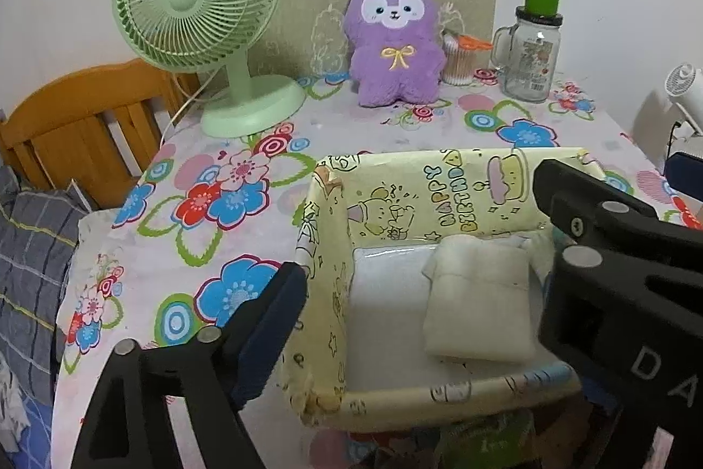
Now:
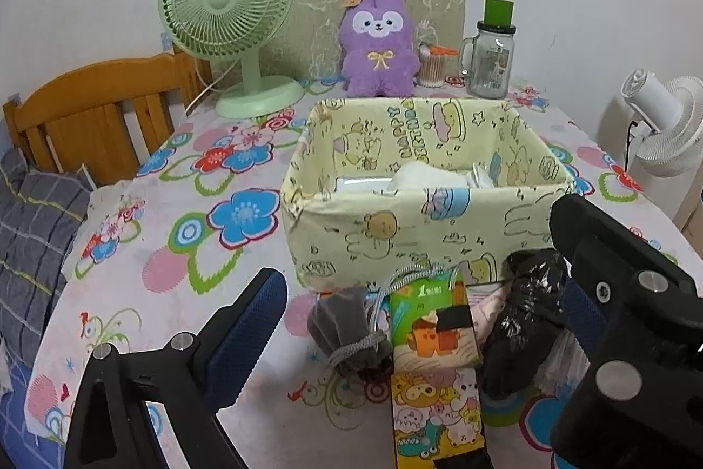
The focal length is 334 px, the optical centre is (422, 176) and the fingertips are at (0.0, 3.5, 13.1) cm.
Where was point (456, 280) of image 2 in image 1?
[527, 436]
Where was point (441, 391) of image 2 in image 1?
out of view
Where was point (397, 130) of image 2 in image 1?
[437, 194]
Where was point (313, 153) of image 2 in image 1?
[324, 255]
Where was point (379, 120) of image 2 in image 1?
[411, 183]
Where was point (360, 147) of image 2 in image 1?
[385, 216]
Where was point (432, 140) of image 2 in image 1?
[484, 203]
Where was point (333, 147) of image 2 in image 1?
[347, 217]
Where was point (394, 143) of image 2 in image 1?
[432, 210]
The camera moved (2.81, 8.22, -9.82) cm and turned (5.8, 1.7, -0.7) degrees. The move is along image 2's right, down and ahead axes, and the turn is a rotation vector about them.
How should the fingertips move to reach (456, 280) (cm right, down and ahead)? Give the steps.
In image 1: (527, 436)
Lens distortion: too large to triangulate
Estimated depth ~ 22.3 cm
Right of the camera ~ 2.4 cm
Down from the camera ~ 7.2 cm
From the fingertips = (right, down, depth) - fingertips = (2.4, 7.2, 22.3) - (0.0, 3.5, 13.1) = (2.4, 3.7, 9.2) cm
Would closing now pinch that exact spot? no
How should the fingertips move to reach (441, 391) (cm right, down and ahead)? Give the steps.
In image 1: out of view, so can't triangulate
Estimated depth ~ 16.4 cm
Right of the camera ~ 1.1 cm
Down from the camera ~ 12.4 cm
From the fingertips = (right, down, depth) - fingertips = (1.1, 12.4, 16.4) - (0.0, 3.5, 13.1) = (1.1, 8.9, 3.3) cm
Would closing now pinch that exact spot? no
